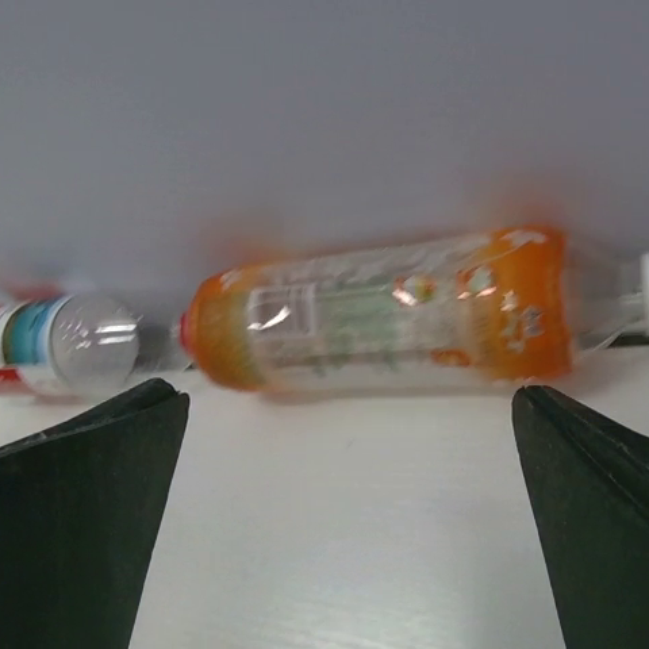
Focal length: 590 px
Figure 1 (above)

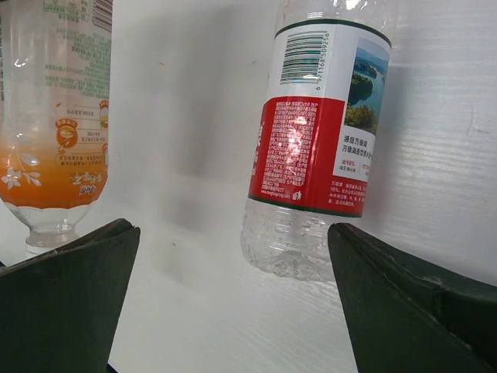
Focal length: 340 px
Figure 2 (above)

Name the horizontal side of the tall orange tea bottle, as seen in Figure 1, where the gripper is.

left

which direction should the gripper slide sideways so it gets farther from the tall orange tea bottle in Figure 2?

right

